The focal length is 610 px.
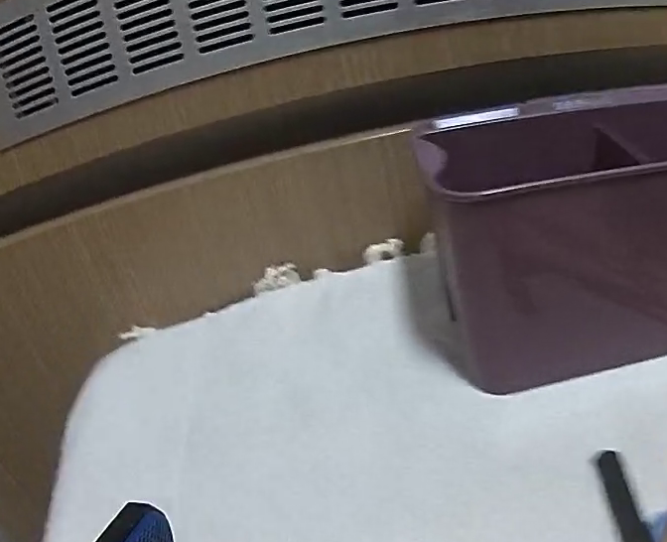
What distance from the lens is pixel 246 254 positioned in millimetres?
365

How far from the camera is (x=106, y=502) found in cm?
26.6

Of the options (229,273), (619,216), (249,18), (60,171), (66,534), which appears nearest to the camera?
(619,216)

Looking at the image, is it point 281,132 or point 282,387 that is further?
point 281,132

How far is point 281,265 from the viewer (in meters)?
0.37

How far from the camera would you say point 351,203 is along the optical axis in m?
0.35

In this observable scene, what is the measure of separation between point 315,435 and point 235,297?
0.13m

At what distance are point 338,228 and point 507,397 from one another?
0.478 ft

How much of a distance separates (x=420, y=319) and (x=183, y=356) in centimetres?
14.0

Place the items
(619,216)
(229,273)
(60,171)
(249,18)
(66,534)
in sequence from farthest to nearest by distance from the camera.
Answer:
(229,273) > (60,171) > (249,18) > (66,534) > (619,216)

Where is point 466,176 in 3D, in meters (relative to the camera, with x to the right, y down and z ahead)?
(0.064, -0.047, 0.290)

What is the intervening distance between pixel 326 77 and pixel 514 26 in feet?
0.34

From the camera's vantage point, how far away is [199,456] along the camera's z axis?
280mm

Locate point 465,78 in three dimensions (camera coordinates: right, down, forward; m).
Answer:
(0.069, -0.107, 0.320)

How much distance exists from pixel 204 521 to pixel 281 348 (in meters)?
0.11

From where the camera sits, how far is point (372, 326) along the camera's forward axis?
33.2 cm

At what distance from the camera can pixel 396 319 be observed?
0.33m

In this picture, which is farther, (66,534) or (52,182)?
(52,182)

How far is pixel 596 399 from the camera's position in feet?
0.83

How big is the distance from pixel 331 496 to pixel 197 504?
6.2 centimetres

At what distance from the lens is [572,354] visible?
25.9 cm

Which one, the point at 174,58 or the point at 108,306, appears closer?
the point at 174,58

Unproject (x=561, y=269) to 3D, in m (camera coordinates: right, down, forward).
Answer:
(0.091, -0.001, 0.234)
